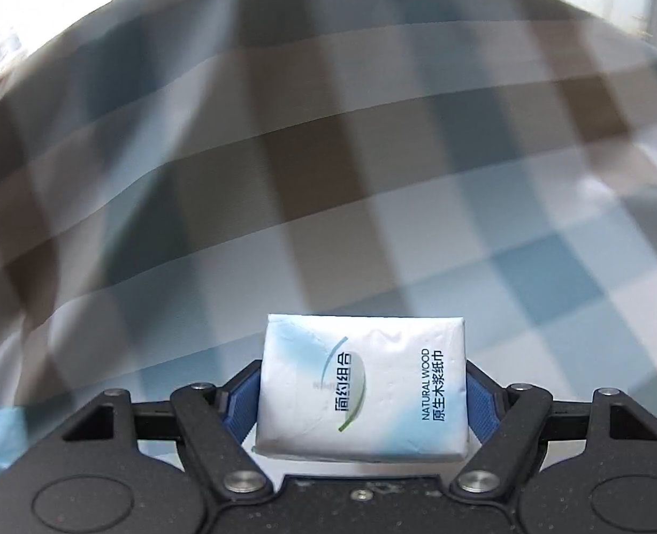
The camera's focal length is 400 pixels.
Q1. What's the z-distance of the surface at (x=168, y=56) from the camera?
A1. I'd estimate 0.229 m.

Q2. If I'm looking through this camera, how far away is the surface at (x=281, y=14)?
A2. About 0.235 m.

Q3. depth from camera for the surface at (x=183, y=131)
A3. Close to 0.227 m.

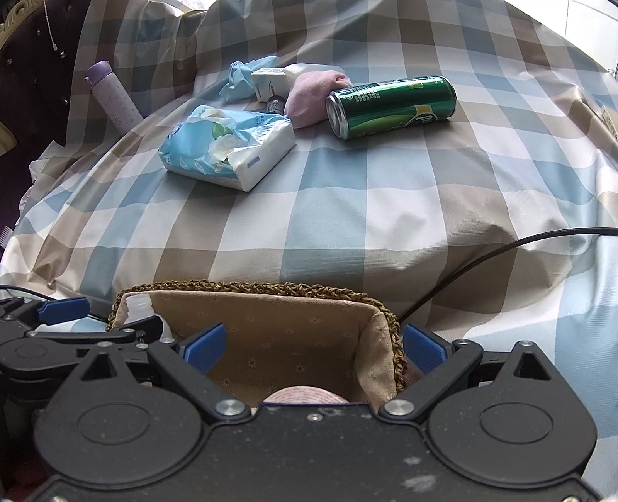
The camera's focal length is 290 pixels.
Q4. What's the z-distance of the surface at (x=153, y=133) from the camera?
A4. I'd estimate 0.404 m.

Q5. If I'm looking through this camera, how far away is the surface at (x=377, y=63)?
A5. About 0.402 m.

Q6. depth from camera for the surface at (x=366, y=356)
A6. Close to 0.182 m.

